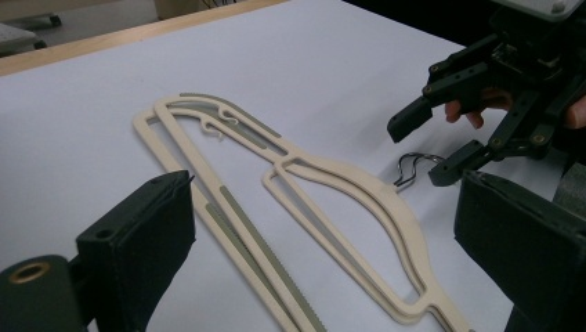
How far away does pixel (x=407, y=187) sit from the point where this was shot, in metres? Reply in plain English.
Maybe 0.263 meters.
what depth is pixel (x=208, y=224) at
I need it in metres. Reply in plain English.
0.218 meters or so.
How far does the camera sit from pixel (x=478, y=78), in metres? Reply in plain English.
That's 0.231 meters.
